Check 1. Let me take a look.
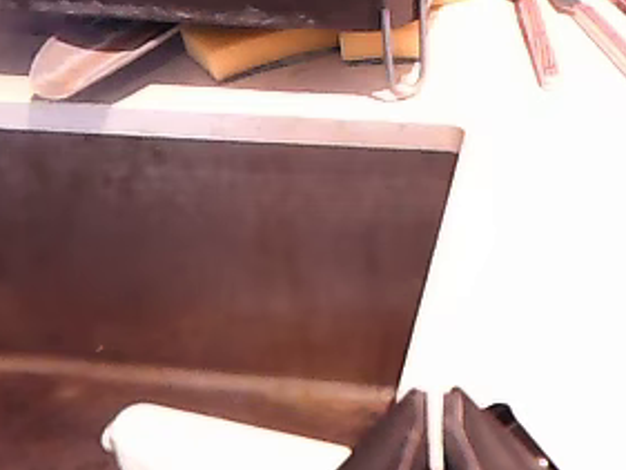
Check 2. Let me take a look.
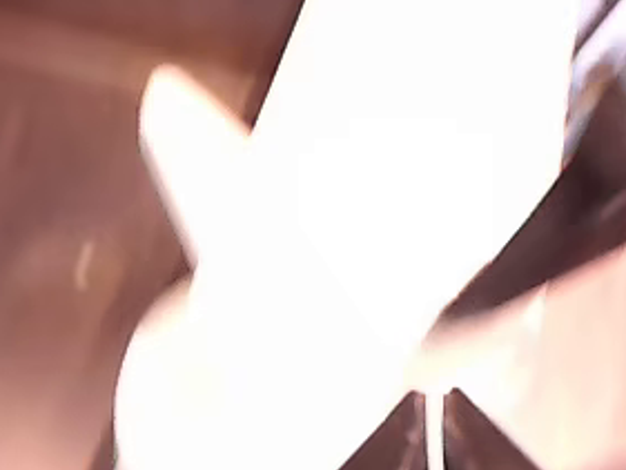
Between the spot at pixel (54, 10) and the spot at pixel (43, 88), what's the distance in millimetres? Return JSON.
{"estimate_mm": 52}
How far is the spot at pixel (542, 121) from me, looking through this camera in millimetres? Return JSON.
{"estimate_mm": 446}
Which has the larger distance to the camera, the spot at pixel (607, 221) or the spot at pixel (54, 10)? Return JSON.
{"estimate": "spot at pixel (54, 10)"}
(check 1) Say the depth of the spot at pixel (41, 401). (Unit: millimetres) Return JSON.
{"estimate_mm": 676}
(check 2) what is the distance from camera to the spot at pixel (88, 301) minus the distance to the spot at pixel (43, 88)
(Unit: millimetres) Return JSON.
{"estimate_mm": -99}
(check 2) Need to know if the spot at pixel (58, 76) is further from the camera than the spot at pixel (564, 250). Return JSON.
{"estimate": true}
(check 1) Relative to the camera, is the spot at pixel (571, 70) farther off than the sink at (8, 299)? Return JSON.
{"estimate": false}
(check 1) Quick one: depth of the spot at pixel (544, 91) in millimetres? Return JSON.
{"estimate_mm": 569}
